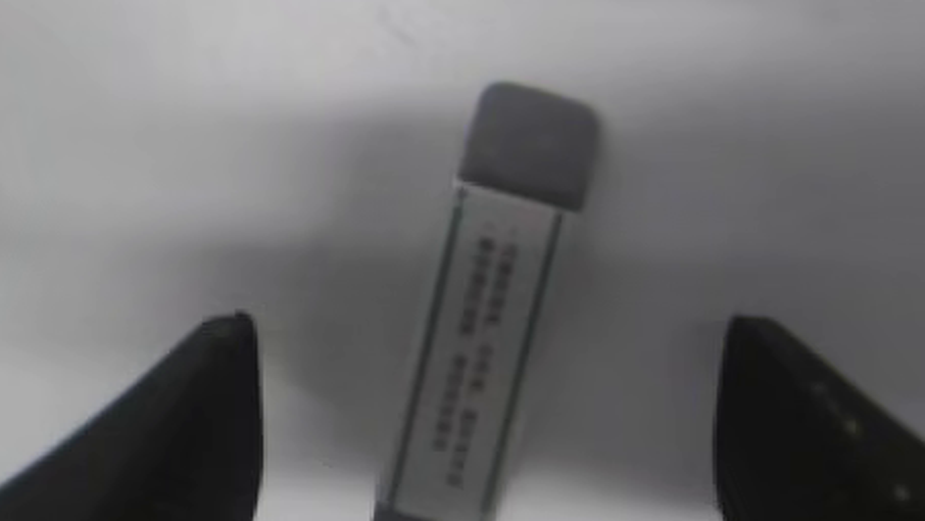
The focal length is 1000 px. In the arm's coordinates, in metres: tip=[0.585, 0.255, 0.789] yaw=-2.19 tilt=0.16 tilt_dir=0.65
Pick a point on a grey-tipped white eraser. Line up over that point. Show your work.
Grey-tipped white eraser: pixel (484, 352)
Spot straight below the gripper: (491, 397)
Gap right in the picture: about -0.001 m
Gap up in the picture: about 0.007 m
Picture right, in the arm's axes = (cos(yaw), sin(yaw)) = (cos(-2.19), sin(-2.19)) = (-0.580, -0.814)
Picture up, in the arm's axes = (-sin(yaw), cos(yaw)) = (0.814, -0.580)
Move = gap right * picture right + gap up * picture up = -0.001 * (-0.580, -0.814) + 0.007 * (0.814, -0.580) = (0.006, -0.003) m
New position = tip + move = (0.585, 0.255) + (0.006, -0.003) = (0.591, 0.252) m
Length of the move = sqrt(0.006^2 + (-0.003)^2) = 0.007 m
Lined up before the move (within 0.02 m)? 0.007 < 0.02, so yes
